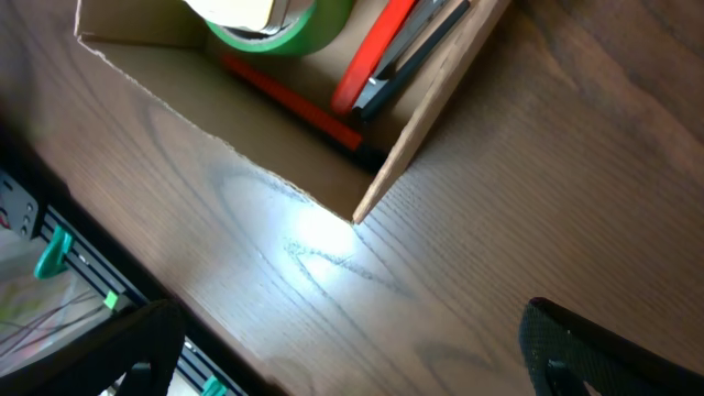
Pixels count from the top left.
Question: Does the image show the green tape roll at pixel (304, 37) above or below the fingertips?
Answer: The green tape roll at pixel (304, 37) appears above the fingertips in the image.

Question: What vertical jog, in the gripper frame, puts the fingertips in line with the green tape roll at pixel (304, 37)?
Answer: In gripper coordinates, the vertical correction needed to align with the green tape roll at pixel (304, 37) is 6.9 centimetres up.

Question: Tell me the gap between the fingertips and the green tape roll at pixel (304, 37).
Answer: The fingertips are 17.7 centimetres from the green tape roll at pixel (304, 37).

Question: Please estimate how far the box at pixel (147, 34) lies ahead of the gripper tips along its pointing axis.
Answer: 18.2 centimetres or so.

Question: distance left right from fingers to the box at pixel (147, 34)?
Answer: It's 13.3 centimetres left.

